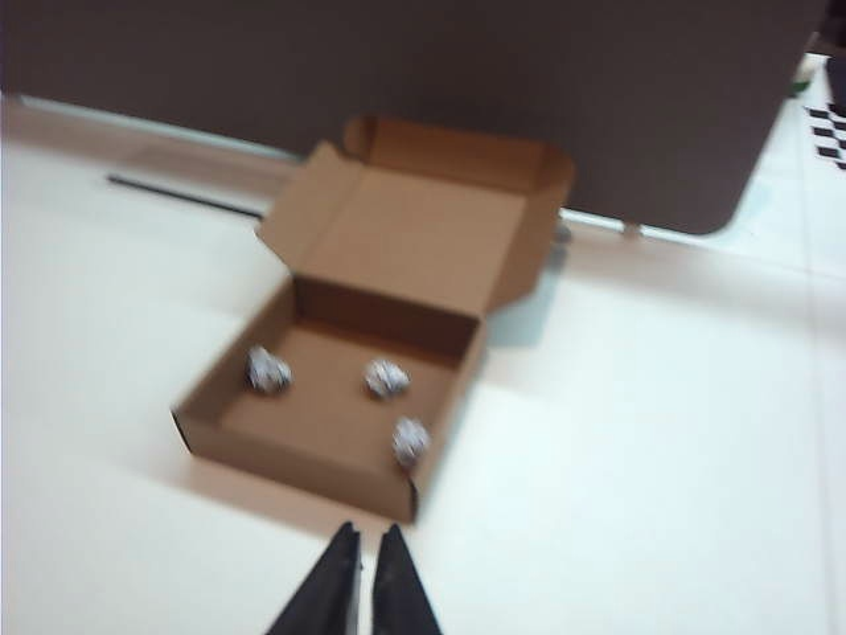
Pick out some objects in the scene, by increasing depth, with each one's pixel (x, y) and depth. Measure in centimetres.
crumpled foil ball: [411, 439]; 48.2 cm
crumpled foil ball: [267, 373]; 54.2 cm
crumpled foil ball: [385, 379]; 54.3 cm
brown cardboard box: [398, 245]; 61.3 cm
dark gray divider panel: [665, 110]; 61.5 cm

